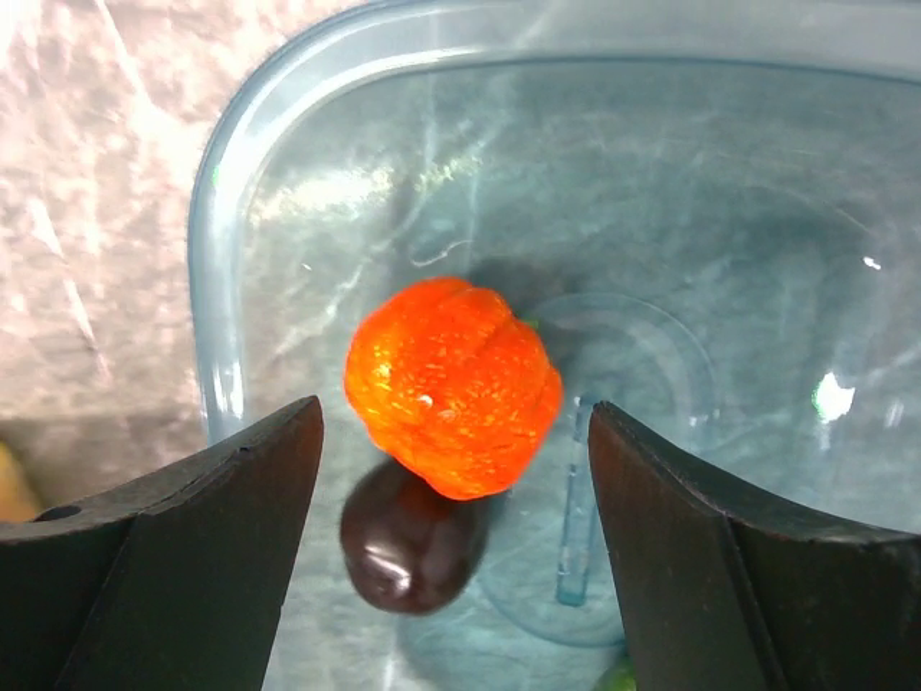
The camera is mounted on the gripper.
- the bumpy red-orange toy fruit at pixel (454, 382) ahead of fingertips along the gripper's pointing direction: 2.1 cm
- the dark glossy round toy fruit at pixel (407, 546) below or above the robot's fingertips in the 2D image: below
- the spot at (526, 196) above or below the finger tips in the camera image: above
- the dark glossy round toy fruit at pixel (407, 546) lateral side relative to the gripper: left
